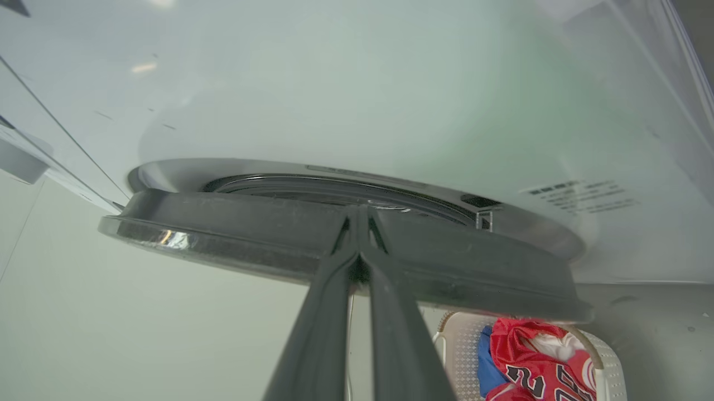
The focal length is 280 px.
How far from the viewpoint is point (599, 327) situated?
1.548 ft

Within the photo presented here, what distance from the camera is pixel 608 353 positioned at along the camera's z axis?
15.14 inches

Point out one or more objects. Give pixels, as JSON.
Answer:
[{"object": "washing machine", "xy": [390, 84]}, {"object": "door", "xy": [279, 239]}]

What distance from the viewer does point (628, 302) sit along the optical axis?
1.473 ft

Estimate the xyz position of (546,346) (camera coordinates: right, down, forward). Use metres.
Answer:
(0.350, 0.271, 0.488)

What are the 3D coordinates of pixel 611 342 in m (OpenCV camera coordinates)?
(0.443, 0.251, 0.454)

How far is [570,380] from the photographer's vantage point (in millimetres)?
430

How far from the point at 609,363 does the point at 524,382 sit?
0.490 ft

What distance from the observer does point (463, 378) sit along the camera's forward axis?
598 millimetres

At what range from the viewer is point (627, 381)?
418 mm

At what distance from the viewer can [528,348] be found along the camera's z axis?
0.502m

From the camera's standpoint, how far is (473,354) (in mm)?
611
